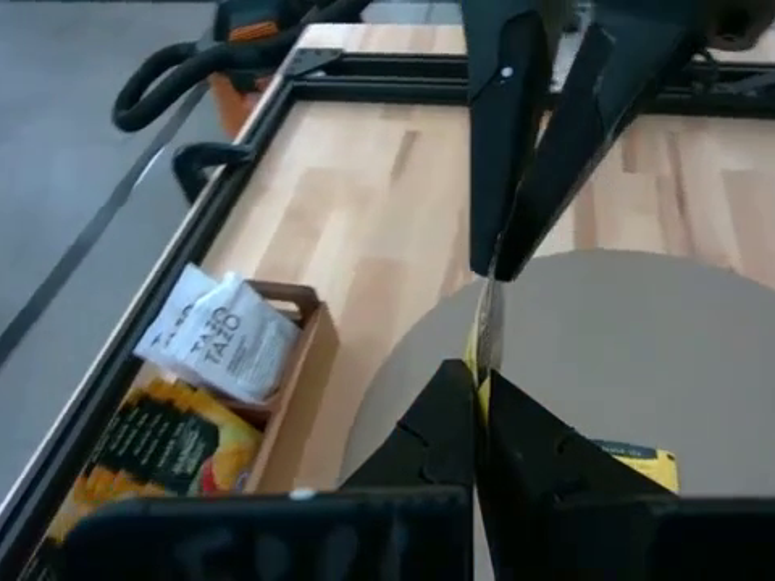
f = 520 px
Q1. Would a ruler show the white packet as wider than 5 cm? Format: JSON
A1. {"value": true}

Q2. In this picture, how far from the camera is the white packet (centimeters)? Round it. Format: JSON
A2. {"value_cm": 32}

